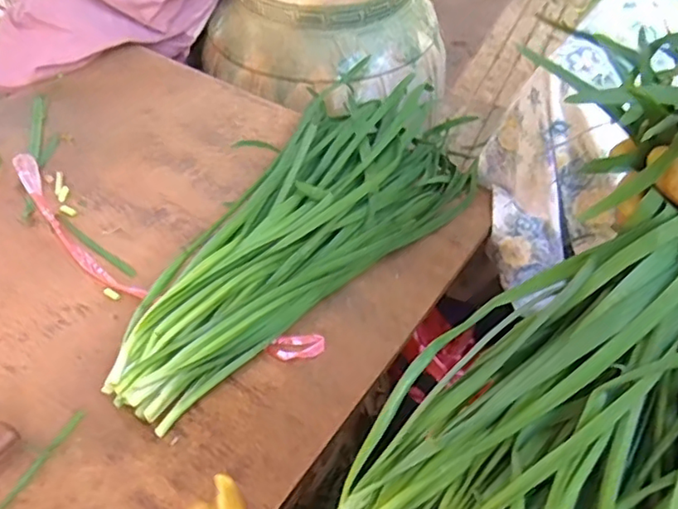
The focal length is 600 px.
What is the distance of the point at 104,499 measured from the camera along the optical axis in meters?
0.383

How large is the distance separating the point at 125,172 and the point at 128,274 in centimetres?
14.0

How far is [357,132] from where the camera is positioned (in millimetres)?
602

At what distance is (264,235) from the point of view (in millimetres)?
498

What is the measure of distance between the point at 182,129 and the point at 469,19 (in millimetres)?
1380

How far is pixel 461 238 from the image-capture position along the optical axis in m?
0.533

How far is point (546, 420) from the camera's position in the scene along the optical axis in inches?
10.49

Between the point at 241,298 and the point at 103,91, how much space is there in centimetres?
38.9

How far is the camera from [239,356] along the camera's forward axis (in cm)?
44.4

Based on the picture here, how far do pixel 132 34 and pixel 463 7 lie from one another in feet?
4.277

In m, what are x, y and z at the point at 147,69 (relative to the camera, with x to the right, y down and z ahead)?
(-0.233, -0.226, 0.731)

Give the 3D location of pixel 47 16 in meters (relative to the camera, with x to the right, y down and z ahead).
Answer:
(-0.347, -0.284, 0.712)

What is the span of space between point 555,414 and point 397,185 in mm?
335

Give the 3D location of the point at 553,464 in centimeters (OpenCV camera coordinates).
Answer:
(8.8, 8.6, 24.5)

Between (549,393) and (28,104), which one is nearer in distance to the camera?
(549,393)

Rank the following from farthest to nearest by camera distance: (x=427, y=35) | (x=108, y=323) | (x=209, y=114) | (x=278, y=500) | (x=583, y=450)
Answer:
(x=427, y=35), (x=209, y=114), (x=108, y=323), (x=278, y=500), (x=583, y=450)

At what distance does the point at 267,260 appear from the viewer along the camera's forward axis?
47.5cm

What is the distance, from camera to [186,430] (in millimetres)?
415

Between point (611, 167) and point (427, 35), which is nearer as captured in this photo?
point (611, 167)

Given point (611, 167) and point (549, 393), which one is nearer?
point (549, 393)

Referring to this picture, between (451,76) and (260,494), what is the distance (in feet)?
4.234

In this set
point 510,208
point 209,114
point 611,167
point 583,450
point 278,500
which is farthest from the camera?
point 209,114

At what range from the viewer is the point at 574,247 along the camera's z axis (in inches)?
20.61
